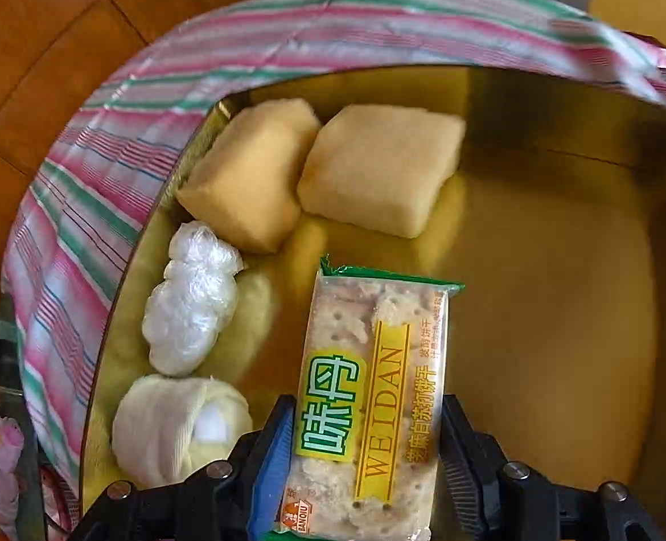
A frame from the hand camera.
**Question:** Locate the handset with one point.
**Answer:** not in frame

**Question:** Work out how far the spot at pixel column 559, row 114 is from the camera's viewpoint. (in centimeters)
**Answer:** 13.6 cm

**Question:** Determine whether the crinkly rectangular cracker packet is located at a distance greater than 20 cm from the camera. (Y/N)
**Answer:** N

**Question:** Along the viewing direction, how far away is the spot at pixel column 166, row 456? (in centimeters)
**Answer:** 11.2 cm

